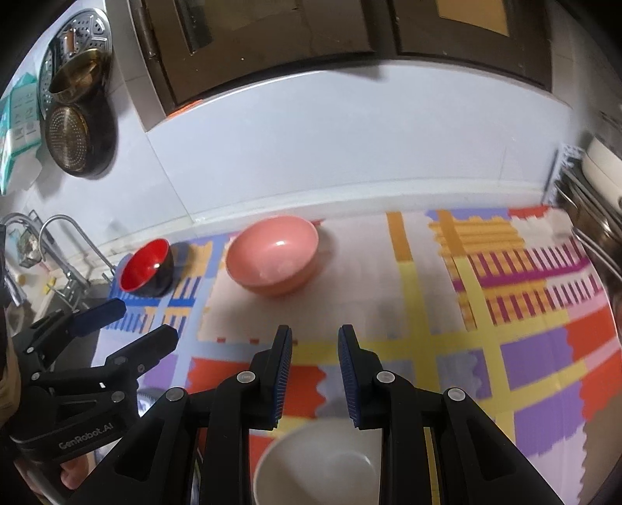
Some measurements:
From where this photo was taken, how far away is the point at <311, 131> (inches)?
Roughly 11.7 in from the viewpoint.
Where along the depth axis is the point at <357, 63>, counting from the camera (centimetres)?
21.9 cm or so.
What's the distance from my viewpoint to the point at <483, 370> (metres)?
Somewhere near 0.198 m.
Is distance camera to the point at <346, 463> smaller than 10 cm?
no
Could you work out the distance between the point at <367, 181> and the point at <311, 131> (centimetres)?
Close to 12.0 cm.
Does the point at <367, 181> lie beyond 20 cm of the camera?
yes
